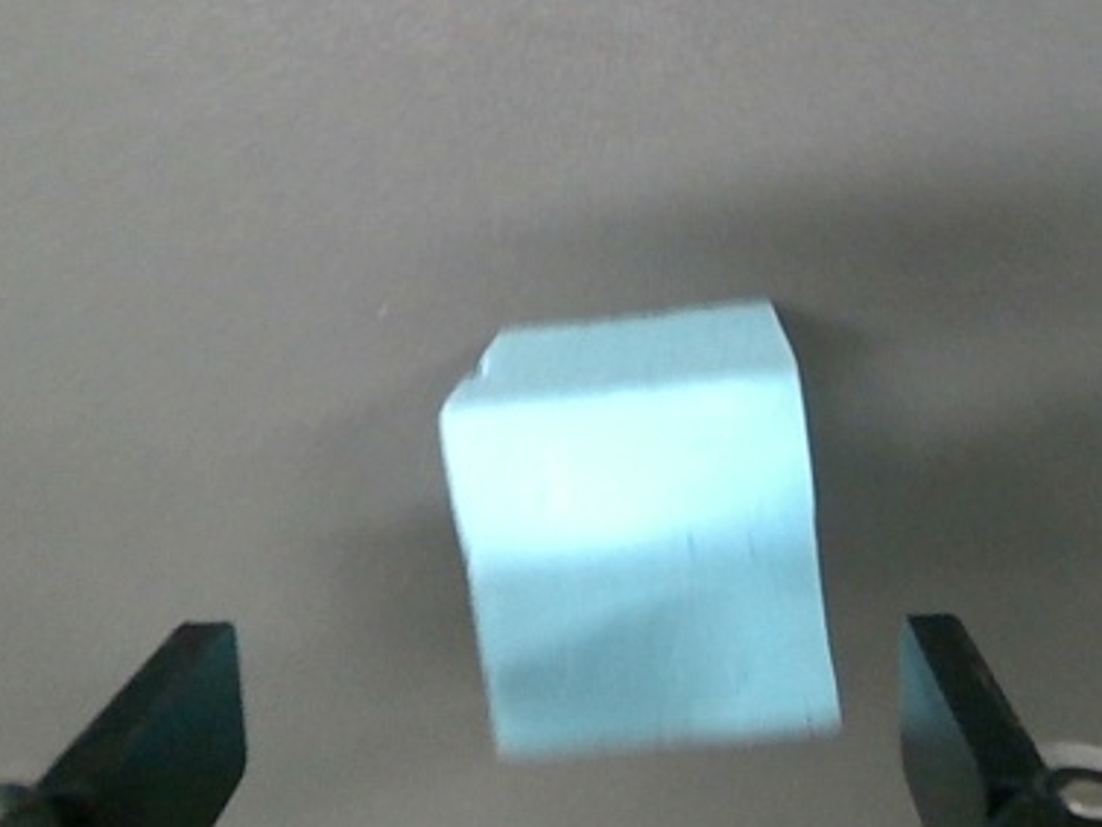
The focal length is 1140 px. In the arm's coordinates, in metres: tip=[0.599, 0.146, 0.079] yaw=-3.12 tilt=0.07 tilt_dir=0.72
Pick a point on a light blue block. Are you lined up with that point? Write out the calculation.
Light blue block: pixel (627, 463)
Going straight down, the gripper lands at: (587, 637)
Gap right in the image ≈ 0.008 m
Gap up in the image ≈ 0.029 m
Image right, in the arm's axes = (cos(yaw), sin(yaw)) = (cos(-3.12), sin(-3.12)) = (-1.000, -0.022)
Image up, in the arm's axes = (-sin(yaw), cos(yaw)) = (0.022, -1.000)
Move = gap right × image right + gap up × image up = 0.008 × (-1.000, -0.022) + 0.029 × (0.022, -1.000) = (-0.007, -0.029) m
Target = tip + move = (0.599, 0.146) + (-0.007, -0.029) = (0.592, 0.117) m
Length of the move = √((-0.007)² + (-0.029)²) = 0.030 m
Lined up (within 0.02 m)? 0.030 ≥ 0.02, so no
